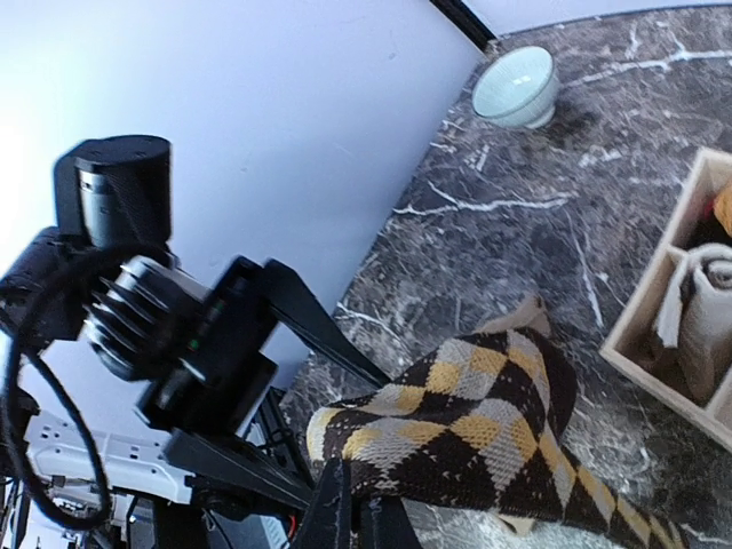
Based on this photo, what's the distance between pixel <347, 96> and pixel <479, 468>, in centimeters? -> around 56.6 centimeters
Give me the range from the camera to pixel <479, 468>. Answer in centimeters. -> around 8.8 centimeters
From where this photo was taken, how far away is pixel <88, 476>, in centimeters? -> around 31.6 centimeters
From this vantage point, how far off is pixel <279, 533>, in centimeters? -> around 43.9 centimeters
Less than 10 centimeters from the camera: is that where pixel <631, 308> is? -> no
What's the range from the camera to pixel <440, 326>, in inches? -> around 15.7 inches
